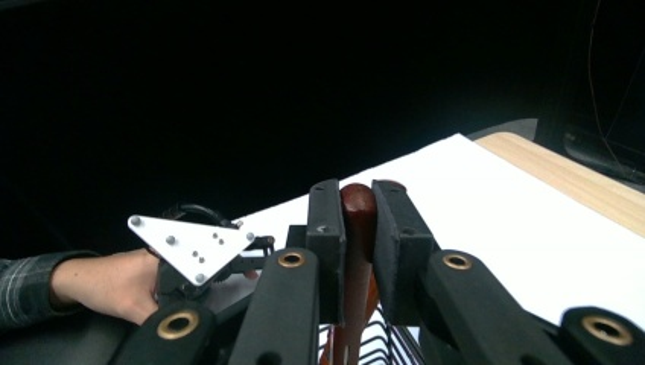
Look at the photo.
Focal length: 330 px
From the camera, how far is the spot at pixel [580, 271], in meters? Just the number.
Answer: 0.313
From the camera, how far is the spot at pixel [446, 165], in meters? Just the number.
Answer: 0.479
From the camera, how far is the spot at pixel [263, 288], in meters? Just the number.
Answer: 0.062
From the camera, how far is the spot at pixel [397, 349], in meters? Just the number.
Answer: 0.278
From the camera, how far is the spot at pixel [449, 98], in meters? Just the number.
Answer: 1.180
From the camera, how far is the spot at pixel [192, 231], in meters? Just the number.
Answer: 0.261
